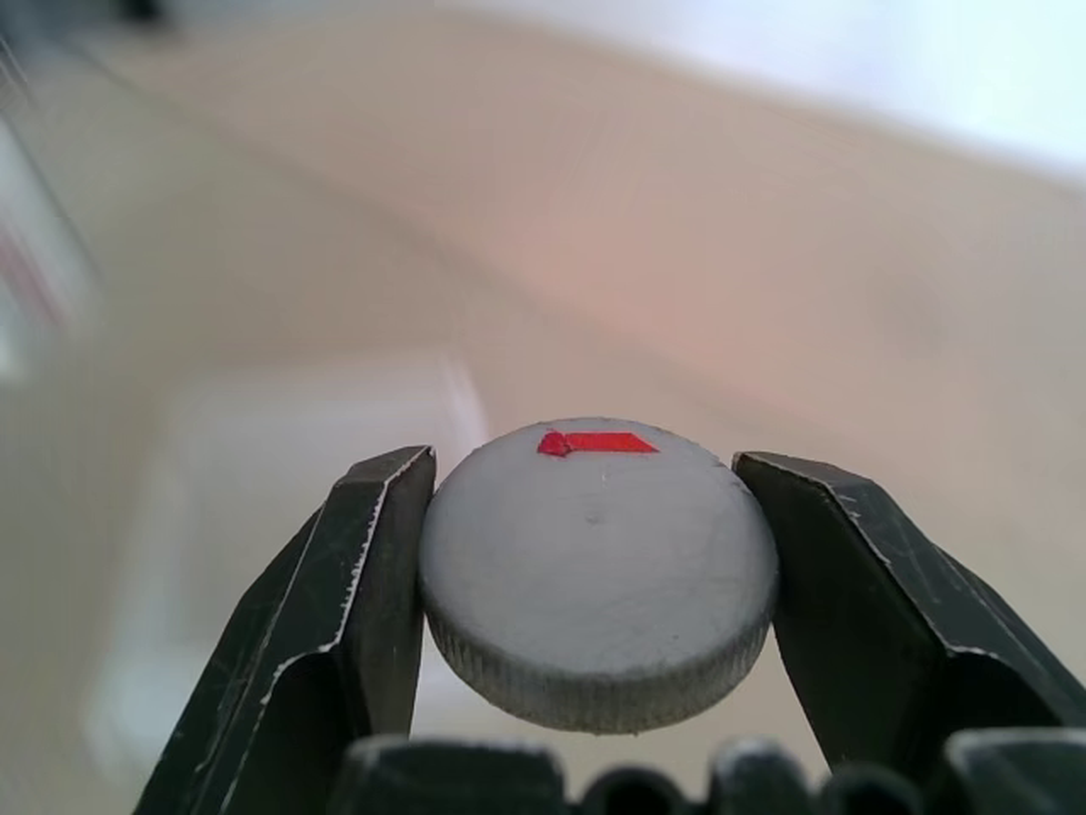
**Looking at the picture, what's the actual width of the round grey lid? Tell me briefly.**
About 4.4cm, judging by the image.

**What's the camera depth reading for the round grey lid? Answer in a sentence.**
The depth is 8.1cm.

